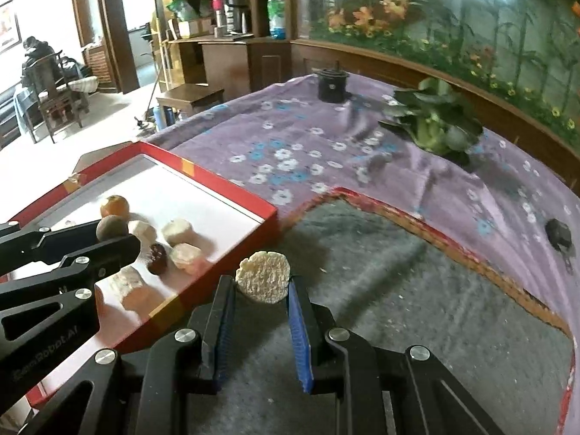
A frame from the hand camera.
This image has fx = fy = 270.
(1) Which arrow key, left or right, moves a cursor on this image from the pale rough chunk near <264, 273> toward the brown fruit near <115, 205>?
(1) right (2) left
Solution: 2
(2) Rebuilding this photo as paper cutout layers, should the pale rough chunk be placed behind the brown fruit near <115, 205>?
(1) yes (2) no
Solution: 2
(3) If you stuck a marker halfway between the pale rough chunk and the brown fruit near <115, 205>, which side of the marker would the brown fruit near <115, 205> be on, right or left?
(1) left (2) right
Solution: 1
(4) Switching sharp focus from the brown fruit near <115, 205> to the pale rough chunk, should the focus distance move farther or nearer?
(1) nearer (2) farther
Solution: 1
